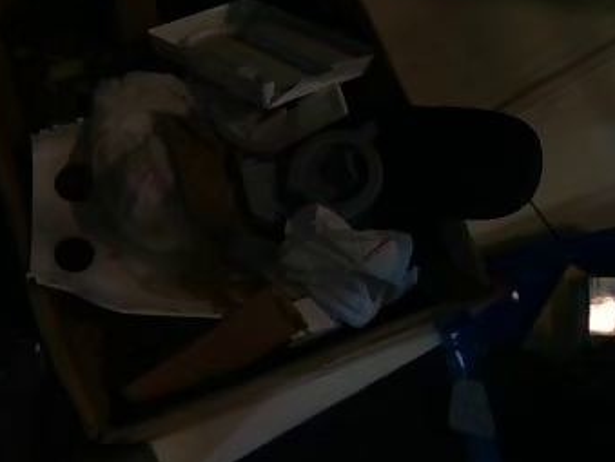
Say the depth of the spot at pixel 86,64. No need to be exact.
approx. 26 inches
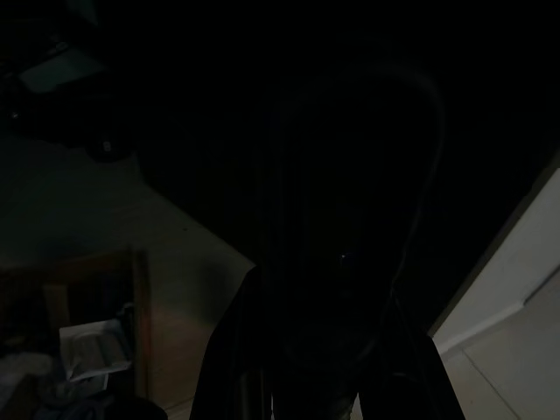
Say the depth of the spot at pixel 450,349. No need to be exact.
approx. 32 inches
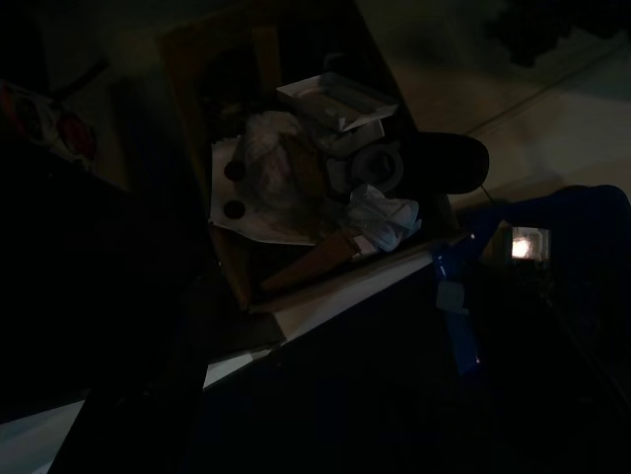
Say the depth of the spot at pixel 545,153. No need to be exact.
approx. 27 inches
